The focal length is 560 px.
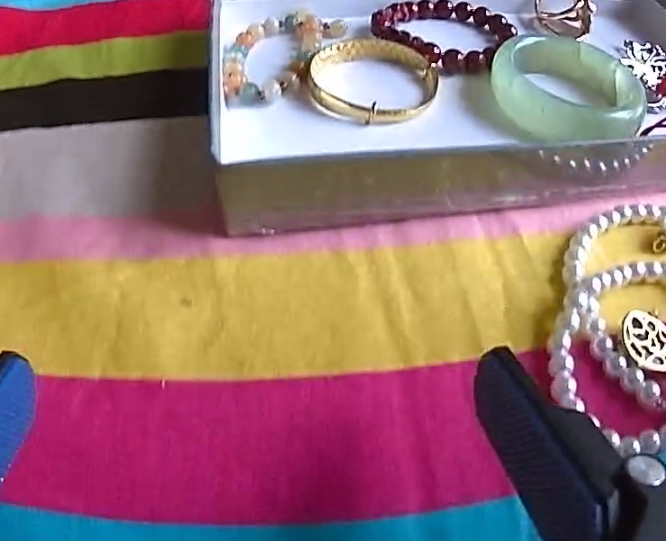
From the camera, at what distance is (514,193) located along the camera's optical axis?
192 mm

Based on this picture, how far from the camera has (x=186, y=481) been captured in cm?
13.5

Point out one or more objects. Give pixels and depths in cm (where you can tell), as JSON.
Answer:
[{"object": "gold leaf pendant", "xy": [652, 341], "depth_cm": 15.8}, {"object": "pearl necklace", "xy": [616, 294]}, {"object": "gold bangle", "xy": [368, 79]}, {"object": "green jade bangle", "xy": [570, 90]}, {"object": "dark red bead bracelet", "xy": [444, 32]}, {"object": "grey tray", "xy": [490, 198], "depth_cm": 19.1}]

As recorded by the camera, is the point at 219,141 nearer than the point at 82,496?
No

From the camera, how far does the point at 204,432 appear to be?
0.14 m

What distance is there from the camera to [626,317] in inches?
6.32

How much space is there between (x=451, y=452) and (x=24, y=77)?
28.3 centimetres

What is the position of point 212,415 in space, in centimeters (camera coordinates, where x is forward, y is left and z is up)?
(14.8, 3.2, -4.1)

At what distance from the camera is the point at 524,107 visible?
220 mm

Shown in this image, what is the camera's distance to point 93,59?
27.3 cm

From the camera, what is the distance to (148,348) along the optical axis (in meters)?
0.16

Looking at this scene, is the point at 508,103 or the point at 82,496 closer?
the point at 82,496

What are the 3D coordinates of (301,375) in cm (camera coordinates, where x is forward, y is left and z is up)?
(15.7, 0.9, -3.0)

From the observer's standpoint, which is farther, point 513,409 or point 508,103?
point 508,103

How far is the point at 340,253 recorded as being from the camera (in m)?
0.19

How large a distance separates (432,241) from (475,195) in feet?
0.07

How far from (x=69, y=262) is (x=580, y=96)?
0.802 ft

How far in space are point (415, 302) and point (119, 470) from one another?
3.99 inches
